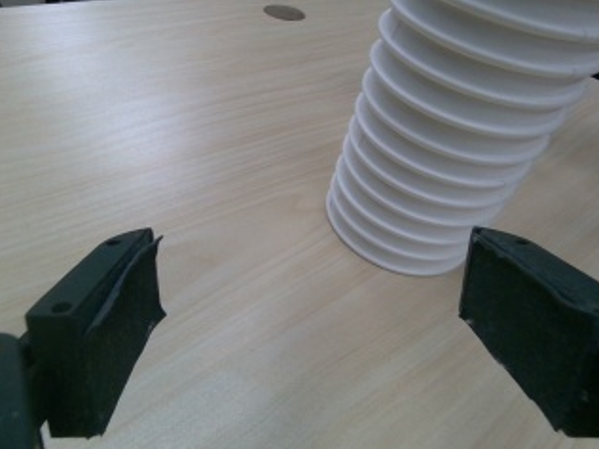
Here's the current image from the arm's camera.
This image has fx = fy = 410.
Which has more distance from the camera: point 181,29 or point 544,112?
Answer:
point 181,29
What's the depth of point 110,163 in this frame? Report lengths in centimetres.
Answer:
24.2cm
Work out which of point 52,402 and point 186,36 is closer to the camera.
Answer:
point 52,402
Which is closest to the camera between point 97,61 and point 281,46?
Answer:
point 97,61
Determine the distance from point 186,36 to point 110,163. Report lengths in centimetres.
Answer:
19.5cm
